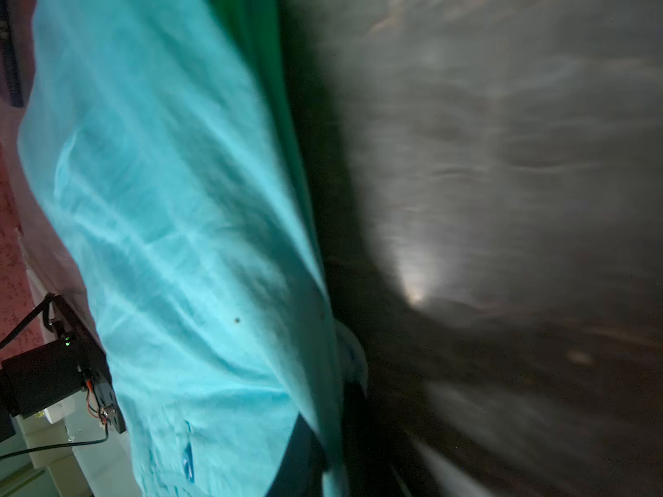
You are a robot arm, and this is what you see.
Q: Can you tell how far the surface at (175, 68) is from the camera? Tell me briefly.
A: Maybe 6.9 centimetres.
Q: need distance the surface at (87, 382) to the surface at (175, 68)
Tell me briefly.
A: Somewhere around 39.6 centimetres.
Q: Determine whether the surface at (347, 39) is located at a distance greater than 12 centimetres from the camera. Yes or no?
A: no
